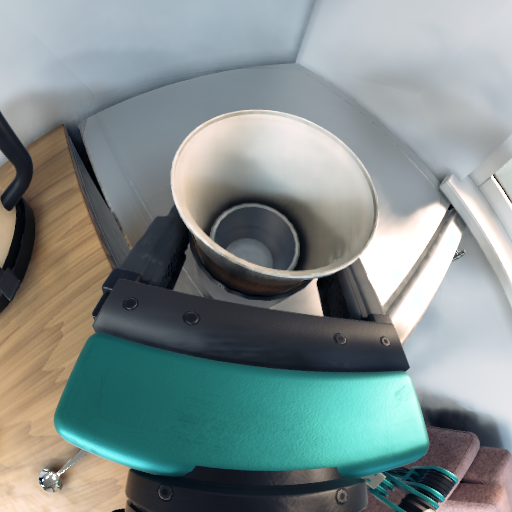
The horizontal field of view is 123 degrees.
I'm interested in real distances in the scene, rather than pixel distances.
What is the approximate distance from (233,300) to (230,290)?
1.8 centimetres

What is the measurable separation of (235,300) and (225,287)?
17 mm

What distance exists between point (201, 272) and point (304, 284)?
0.188ft

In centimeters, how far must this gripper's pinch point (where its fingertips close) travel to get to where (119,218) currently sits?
17.9

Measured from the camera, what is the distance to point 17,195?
16.3cm

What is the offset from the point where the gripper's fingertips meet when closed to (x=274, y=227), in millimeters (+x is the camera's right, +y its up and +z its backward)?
(12, 5, -24)

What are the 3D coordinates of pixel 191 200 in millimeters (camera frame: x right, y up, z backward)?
(-31, 27, -109)

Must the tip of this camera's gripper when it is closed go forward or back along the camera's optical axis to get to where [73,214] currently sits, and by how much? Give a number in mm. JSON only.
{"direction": "forward", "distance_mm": 75}

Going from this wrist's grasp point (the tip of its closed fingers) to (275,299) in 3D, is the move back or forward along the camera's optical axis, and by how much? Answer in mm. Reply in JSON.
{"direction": "back", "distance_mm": 29}

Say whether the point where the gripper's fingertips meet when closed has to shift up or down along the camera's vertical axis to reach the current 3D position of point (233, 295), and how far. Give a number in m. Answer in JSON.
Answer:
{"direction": "down", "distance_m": 0.037}

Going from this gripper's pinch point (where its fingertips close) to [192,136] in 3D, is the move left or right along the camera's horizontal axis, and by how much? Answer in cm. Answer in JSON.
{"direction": "left", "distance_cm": 3.0}

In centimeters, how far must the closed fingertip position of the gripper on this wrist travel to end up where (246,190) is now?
2.9

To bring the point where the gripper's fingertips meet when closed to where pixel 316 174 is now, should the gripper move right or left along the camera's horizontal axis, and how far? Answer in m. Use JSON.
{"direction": "right", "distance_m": 0.034}

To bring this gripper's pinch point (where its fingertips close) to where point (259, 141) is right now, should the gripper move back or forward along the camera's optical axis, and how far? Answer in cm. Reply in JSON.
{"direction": "back", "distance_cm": 3.0}

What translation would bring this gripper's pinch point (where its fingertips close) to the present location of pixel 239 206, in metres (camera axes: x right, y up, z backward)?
(-0.013, 0.017, -0.008)

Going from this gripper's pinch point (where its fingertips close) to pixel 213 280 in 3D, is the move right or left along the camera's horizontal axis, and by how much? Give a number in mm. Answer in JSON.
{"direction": "left", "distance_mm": 24}

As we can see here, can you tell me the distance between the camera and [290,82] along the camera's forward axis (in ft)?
1.372

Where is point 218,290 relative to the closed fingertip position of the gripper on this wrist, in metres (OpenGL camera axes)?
(-0.023, -0.036, 0.021)

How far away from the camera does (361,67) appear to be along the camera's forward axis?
0.391 meters

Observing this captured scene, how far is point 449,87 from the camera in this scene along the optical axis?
0.878 feet
